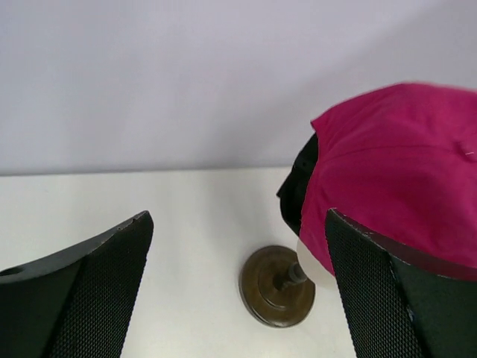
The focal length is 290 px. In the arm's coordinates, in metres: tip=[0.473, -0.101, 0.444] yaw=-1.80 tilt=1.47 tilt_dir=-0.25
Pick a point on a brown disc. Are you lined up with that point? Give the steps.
Brown disc: pixel (277, 286)
Spot straight below the gripper: (172, 325)
Offset right in the picture ≈ 0.181 m
Offset up in the picture ≈ 0.066 m
Picture right, in the arm's axes = (cos(yaw), sin(yaw)) = (cos(-1.80), sin(-1.80)) = (-0.227, -0.974)
Picture up, in the arm's axes = (-sin(yaw), cos(yaw)) = (0.974, -0.227)
Move = offset right * picture right + offset up * picture up = 0.181 * (-0.227, -0.974) + 0.066 * (0.974, -0.227) = (0.023, -0.191) m
Target = tip + move = (0.473, -0.101) + (0.023, -0.191) = (0.496, -0.292) m
Length of the move = sqrt(0.023^2 + (-0.191)^2) = 0.192 m
Lined up (within 0.02 m)? 0.192 >= 0.02, so no
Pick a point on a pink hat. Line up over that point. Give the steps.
Pink hat: pixel (402, 165)
Spot straight below the gripper: (172, 325)
Offset right in the picture ≈ 0.115 m
Offset up in the picture ≈ 0.046 m
Picture right, in the arm's axes = (cos(yaw), sin(yaw)) = (cos(-1.80), sin(-1.80)) = (-0.227, -0.974)
Picture up, in the arm's axes = (-sin(yaw), cos(yaw)) = (0.974, -0.227)
Move = offset right * picture right + offset up * picture up = 0.115 * (-0.227, -0.974) + 0.046 * (0.974, -0.227) = (0.019, -0.122) m
Target = tip + move = (0.473, -0.101) + (0.019, -0.122) = (0.492, -0.223) m
Length of the move = sqrt(0.019^2 + (-0.122)^2) = 0.123 m
Lined up before moving (within 0.02 m)? 0.123 >= 0.02, so no
